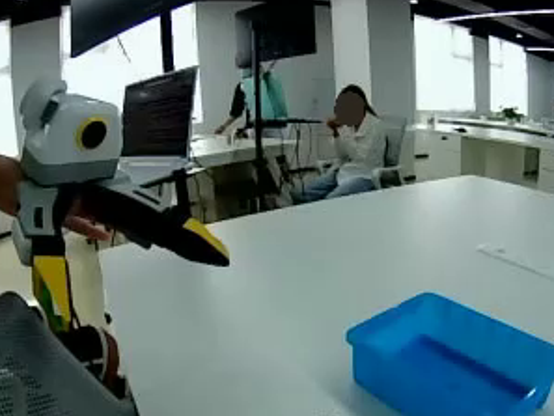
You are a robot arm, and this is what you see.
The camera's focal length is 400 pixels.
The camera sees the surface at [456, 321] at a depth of 35 centimetres.
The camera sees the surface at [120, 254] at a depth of 72 centimetres.
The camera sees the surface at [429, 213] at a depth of 83 centimetres.
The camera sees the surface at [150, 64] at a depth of 388 centimetres.
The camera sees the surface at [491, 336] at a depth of 31 centimetres.
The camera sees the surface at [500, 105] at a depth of 537 centimetres.
